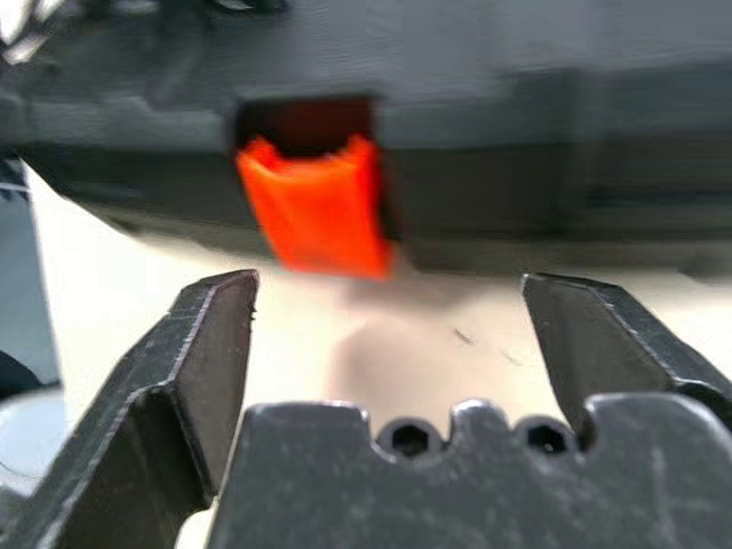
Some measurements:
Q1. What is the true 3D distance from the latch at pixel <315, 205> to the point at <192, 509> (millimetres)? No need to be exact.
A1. 62 mm

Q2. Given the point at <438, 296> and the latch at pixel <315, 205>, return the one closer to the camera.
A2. the latch at pixel <315, 205>

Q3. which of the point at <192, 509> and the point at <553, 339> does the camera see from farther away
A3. the point at <553, 339>

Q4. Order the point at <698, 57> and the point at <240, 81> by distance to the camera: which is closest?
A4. the point at <698, 57>

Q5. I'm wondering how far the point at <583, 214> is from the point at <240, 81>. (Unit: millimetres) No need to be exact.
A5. 83 mm

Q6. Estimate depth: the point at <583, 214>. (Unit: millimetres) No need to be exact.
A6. 94 mm

